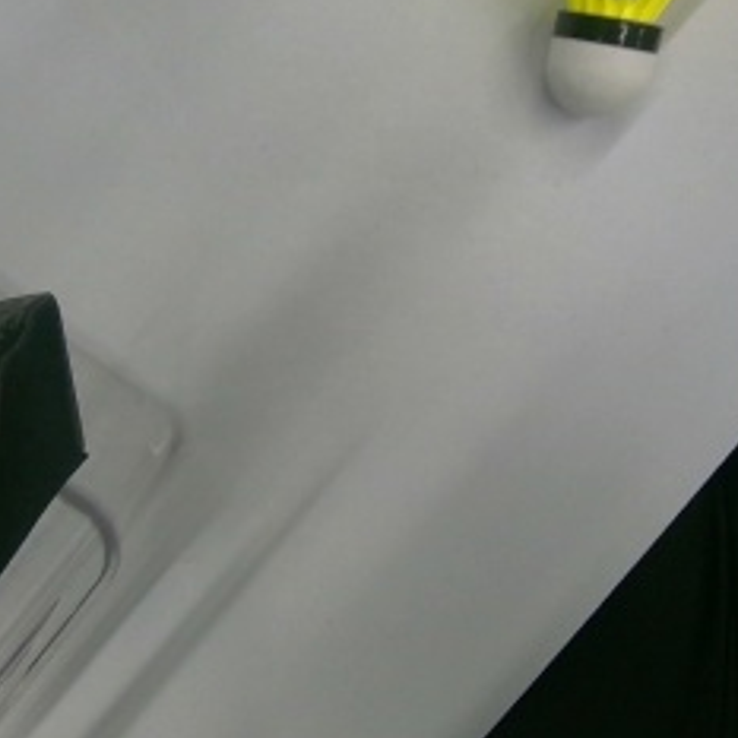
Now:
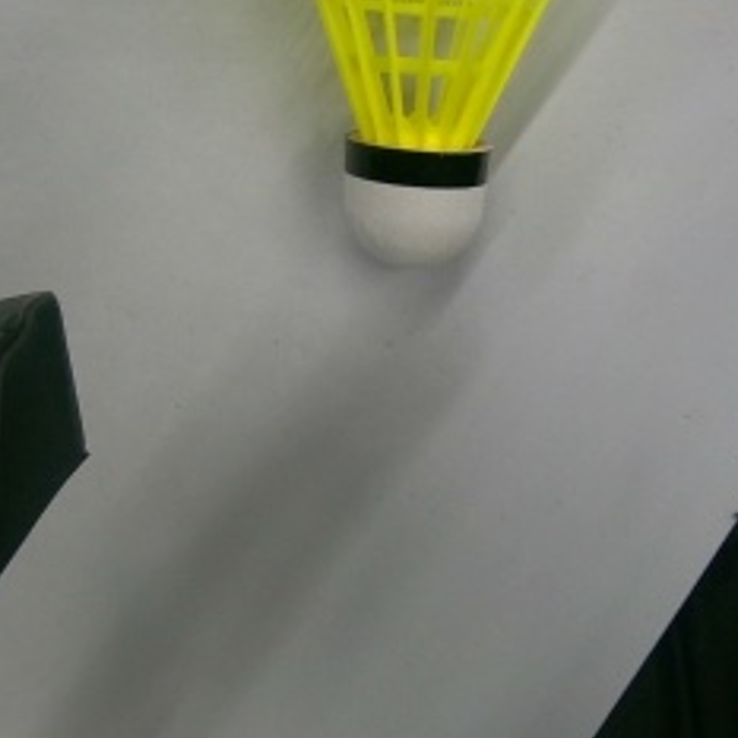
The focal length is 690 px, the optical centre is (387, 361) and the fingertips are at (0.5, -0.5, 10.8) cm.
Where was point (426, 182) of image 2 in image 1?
[620, 42]
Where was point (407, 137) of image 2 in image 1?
[610, 7]
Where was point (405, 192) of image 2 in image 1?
[603, 48]
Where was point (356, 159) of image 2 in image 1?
[564, 26]
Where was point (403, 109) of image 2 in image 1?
out of view
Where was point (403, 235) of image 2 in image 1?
[595, 83]
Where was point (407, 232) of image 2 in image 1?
[598, 81]
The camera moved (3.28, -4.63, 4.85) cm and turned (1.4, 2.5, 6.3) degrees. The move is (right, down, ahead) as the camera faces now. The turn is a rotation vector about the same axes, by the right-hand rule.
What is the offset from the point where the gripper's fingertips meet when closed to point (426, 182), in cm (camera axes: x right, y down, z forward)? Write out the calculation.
Same point in image 1: (620, 42)
Lens distortion: small
Without the rotation = (620, 42) rotated by (-1.4, -2.5, -6.3) degrees = (550, 45)
Disparity in y = 45 - 182 = -137 px
Pixels from centre = 45 - 361 = -316 px
Depth = (focal length * move down - pixels from centre * move ahead) / disparity = (690 * (-4.63) - (-316) * 4.85) / (-137) = (-3194.7 - (-1532.6)) / (-137) = -1662.1 / (-137) = 12.1 cm
Right of the camera = (x - centre x) * depth / focal length = (426 - 387) * 12.1 / 690 = 0.7 cm
Down from the camera = (y - centre y) * depth / focal length = (182 - 361) * 12.1 / 690 = -3.1 cm
Offset = (right, down, depth) - fingertips = (0.7, -3.1, 12.1) - (0.5, -0.5, 10.8) = (0.2, -2.6, 1.3) cm
Between the fingers? no
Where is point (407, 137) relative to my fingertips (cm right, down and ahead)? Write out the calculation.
Same point in image 1: (610, 7)
Lens distortion: small
Without the rotation = (610, 7) rotated by (-1.4, -2.5, -6.3) degrees = (537, 12)
Disparity in x = 537 - 407 = 130 px
Pixels from centre = 537 - 387 = 150 px
Depth = (focal length * move right - pixels from centre * move ahead) / disparity = (690 * 3.28 - 150 * 4.85) / 130 = (2263.2 - 727.5) / 130 = 1535.7 / 130 = 11.8 cm
Right of the camera = (x - centre x) * depth / focal length = (407 - 387) * 11.8 / 690 = 0.3 cm
Down from the camera = (y - centre y) * depth / focal length = (137 - 361) * 11.8 / 690 = -3.8 cm
Offset = (right, down, depth) - fingertips = (0.3, -3.8, 11.8) - (0.5, -0.5, 10.8) = (-0.2, -3.3, 1.0) cm
Between the fingers? no
